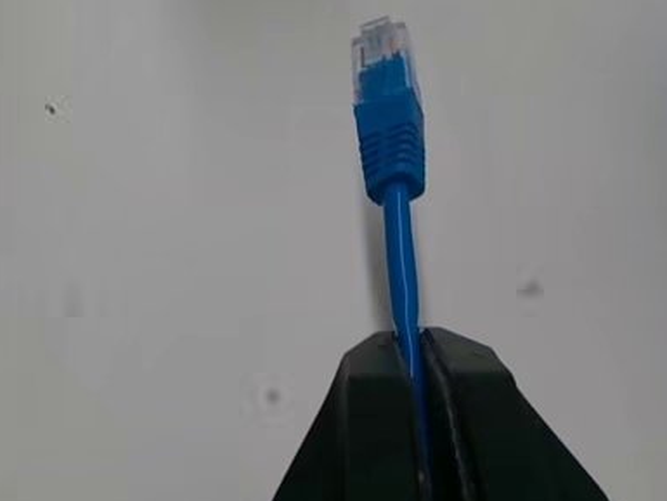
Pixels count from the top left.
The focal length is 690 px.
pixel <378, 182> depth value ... 11.3cm
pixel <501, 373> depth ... 7.8cm
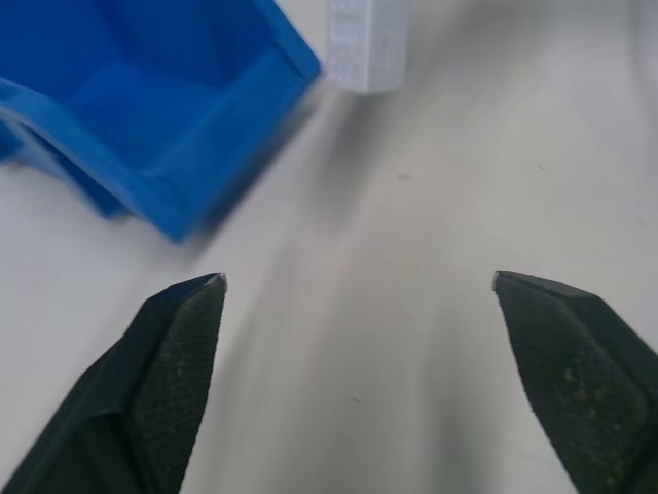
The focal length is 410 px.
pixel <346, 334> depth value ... 16.7cm
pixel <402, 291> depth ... 17.4cm
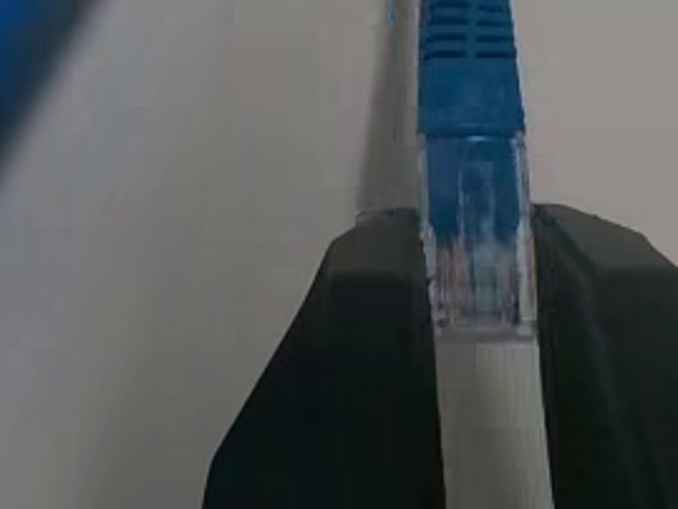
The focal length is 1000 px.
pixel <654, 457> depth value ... 6.4cm
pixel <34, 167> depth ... 14.5cm
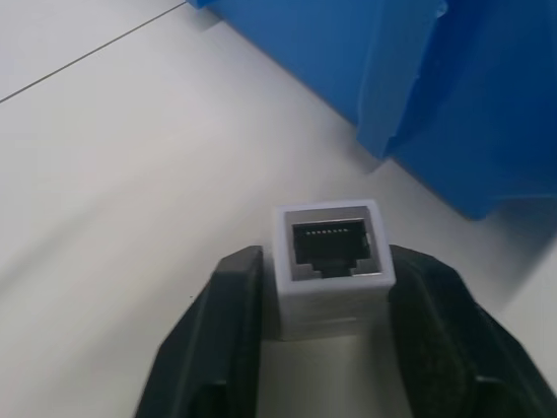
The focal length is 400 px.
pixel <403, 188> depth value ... 11.8cm
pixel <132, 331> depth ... 9.6cm
